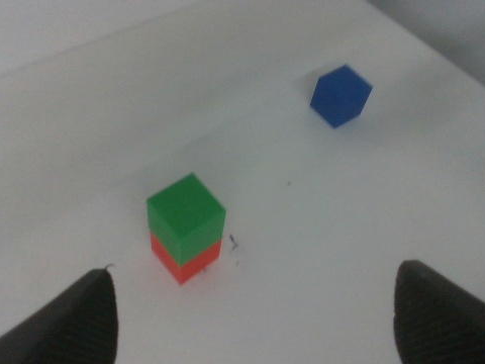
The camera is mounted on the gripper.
**Question:** What's the distance from my viewpoint to the green cube at pixel 185,210 (centimetres)?
**Answer:** 40.2cm

**Question:** what's the forward distance to the red cube at pixel 185,260 from the fingertips along the gripper's axis
I need it in centimetres.
**Answer:** 27.3cm

**Question:** does the gripper need to shift right to line up with the green cube at pixel 185,210
**Answer:** nope

**Question:** What's the left-right separation from the fingertips to the red cube at pixel 185,260 (centimetres)?
**Answer:** left by 5.4cm

